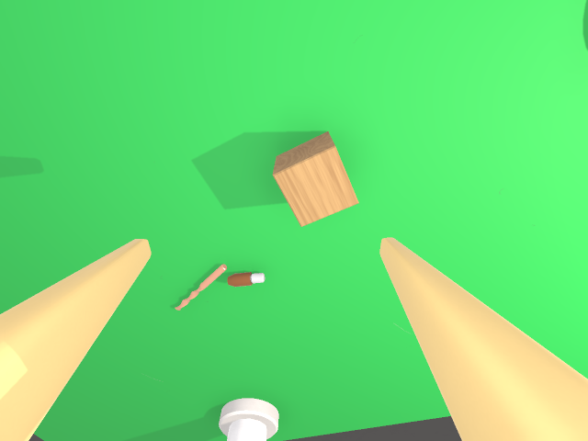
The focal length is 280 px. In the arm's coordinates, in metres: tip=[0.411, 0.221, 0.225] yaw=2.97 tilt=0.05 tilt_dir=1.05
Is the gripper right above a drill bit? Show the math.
Drill bit: pixel (203, 286)
Going straight down, the gripper lands at: (281, 151)
Gap right in the picture ≈ -0.087 m
Gap up in the picture ≈ -0.145 m
Picture right, in the arm's axes = (cos(yaw), sin(yaw)) = (cos(2.97), sin(2.97)) = (-0.985, 0.171)
Picture up, in the arm's axes = (-sin(yaw), cos(yaw)) = (-0.171, -0.985)
Move = gap right × picture right + gap up × picture up = -0.087 × (-0.985, 0.171) + (-0.145) × (-0.171, -0.985) = (0.110, 0.128) m
Goal = tip + move = (0.411, 0.221) + (0.110, 0.128) = (0.521, 0.349) m
Length of the move = √(0.110² + 0.128²) = 0.169 m
Lined up (within 0.02 m)? 0.169 ≥ 0.02, so no
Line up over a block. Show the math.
Block: pixel (314, 180)
Going straight down, the gripper lands at: (281, 151)
Gap right in the picture ≈ 0.026 m
Gap up in the picture ≈ -0.008 m
Picture right, in the arm's axes = (cos(yaw), sin(yaw)) = (cos(2.97), sin(2.97)) = (-0.985, 0.171)
Picture up, in the arm's axes = (-sin(yaw), cos(yaw)) = (-0.171, -0.985)
Move = gap right × picture right + gap up × picture up = 0.026 × (-0.985, 0.171) + (-0.008) × (-0.171, -0.985) = (-0.024, 0.012) m
Goal = tip + move = (0.411, 0.221) + (-0.024, 0.012) = (0.387, 0.233) m
Length of the move = √((-0.024)² + 0.012²) = 0.027 m
Lined up to begin with (within 0.02 m)? 0.027 ≥ 0.02, so no
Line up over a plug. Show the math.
Plug: pixel (245, 278)
Going straight down, the gripper lands at: (281, 151)
Gap right in the picture ≈ -0.038 m
Gap up in the picture ≈ -0.129 m
Picture right, in the arm's axes = (cos(yaw), sin(yaw)) = (cos(2.97), sin(2.97)) = (-0.985, 0.171)
Picture up, in the arm's axes = (-sin(yaw), cos(yaw)) = (-0.171, -0.985)
Move = gap right × picture right + gap up × picture up = -0.038 × (-0.985, 0.171) + (-0.129) × (-0.171, -0.985) = (0.059, 0.121) m
Goal = tip + move = (0.411, 0.221) + (0.059, 0.121) = (0.470, 0.342) m
Length of the move = √(0.059² + 0.121²) = 0.135 m
Lined up to begin with (within 0.02 m)? 0.135 ≥ 0.02, so no
